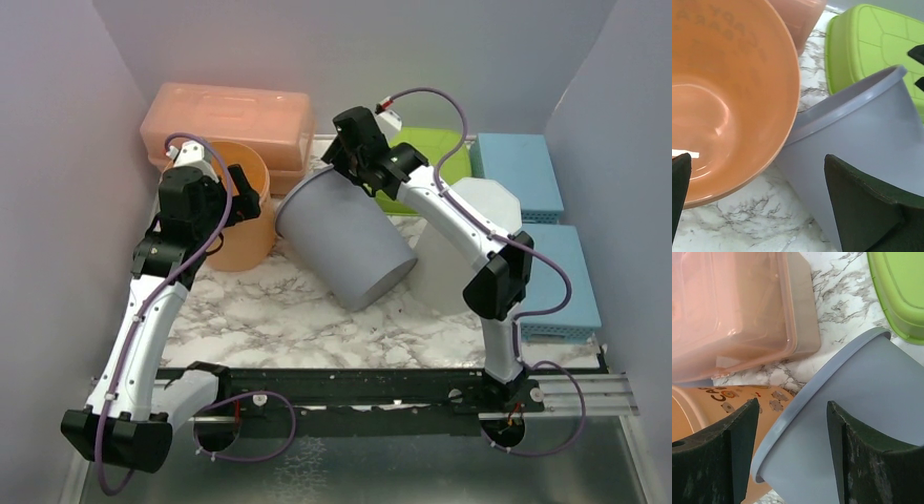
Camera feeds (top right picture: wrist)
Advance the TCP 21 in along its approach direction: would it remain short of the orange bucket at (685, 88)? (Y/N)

N

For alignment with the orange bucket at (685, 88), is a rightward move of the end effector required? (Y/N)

N

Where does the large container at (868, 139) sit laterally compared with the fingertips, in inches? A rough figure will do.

Right 5 in

